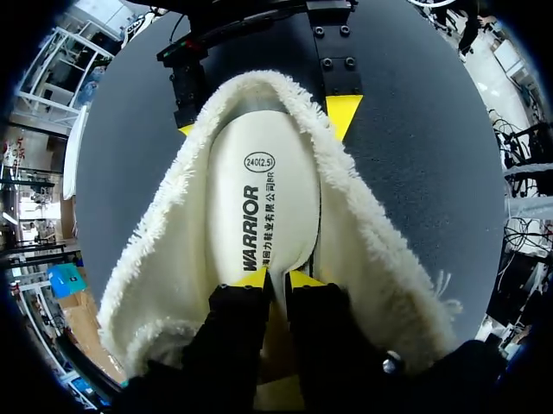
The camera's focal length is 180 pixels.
Relative to the camera, is the spot at x=215, y=239 nearer than the spot at x=197, y=140?
No.
Please tell me the depth of the pale insole located at x=264, y=190 as seen from the camera. [cm] Roughly is fine. Tell me briefly.
Roughly 9 cm.
How far would I have to move to get from the spot at x=409, y=193 to the spot at x=272, y=223 in a straight line, in cm? Roughly is fine. Tell me briefly.
~9 cm
Please report the distance between the lens and the spot at x=409, y=193. [cm] Roughly is fine. Tell me briefly.
Close to 10 cm.
For this image, determine the depth of the spot at x=286, y=147. [cm] Roughly is fine. Tell me briefly.
Somewhere near 9 cm.
